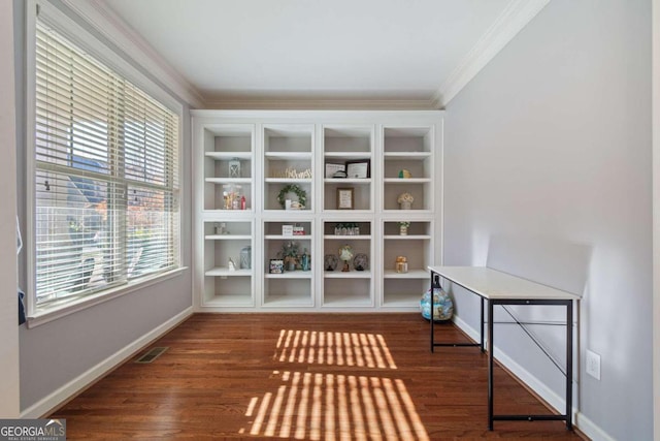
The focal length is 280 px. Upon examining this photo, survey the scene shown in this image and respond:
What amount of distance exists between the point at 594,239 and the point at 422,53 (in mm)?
2017

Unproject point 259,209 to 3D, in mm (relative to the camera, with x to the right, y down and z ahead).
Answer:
(-840, -135, 3373)

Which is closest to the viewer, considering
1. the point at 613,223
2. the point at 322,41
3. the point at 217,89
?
the point at 613,223

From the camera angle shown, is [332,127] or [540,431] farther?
[332,127]

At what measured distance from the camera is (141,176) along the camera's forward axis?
2.51 m

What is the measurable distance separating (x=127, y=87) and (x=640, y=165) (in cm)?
331

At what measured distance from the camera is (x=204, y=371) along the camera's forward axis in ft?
6.95

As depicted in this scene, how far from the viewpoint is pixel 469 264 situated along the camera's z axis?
2680 mm

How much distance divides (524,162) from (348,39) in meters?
1.66

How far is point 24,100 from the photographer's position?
1498mm

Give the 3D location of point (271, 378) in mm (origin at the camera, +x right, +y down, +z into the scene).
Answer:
(-415, 1123, 2020)

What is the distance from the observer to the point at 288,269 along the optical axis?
363 centimetres

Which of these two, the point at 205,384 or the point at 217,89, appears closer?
the point at 205,384

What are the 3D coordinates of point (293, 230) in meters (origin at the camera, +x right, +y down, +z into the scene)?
(-0.45, 0.13, 3.50)

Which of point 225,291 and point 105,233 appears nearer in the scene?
point 105,233

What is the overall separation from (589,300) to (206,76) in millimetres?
3630

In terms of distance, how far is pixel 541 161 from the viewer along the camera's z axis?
5.81ft

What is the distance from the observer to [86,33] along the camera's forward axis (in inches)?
74.3

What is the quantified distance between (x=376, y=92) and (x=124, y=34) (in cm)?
241

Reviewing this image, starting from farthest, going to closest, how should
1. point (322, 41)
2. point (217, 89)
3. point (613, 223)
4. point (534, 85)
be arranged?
1. point (217, 89)
2. point (322, 41)
3. point (534, 85)
4. point (613, 223)

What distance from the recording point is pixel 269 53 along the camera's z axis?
2.55 m

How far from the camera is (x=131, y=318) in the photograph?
2344 mm

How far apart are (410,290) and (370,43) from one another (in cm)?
288
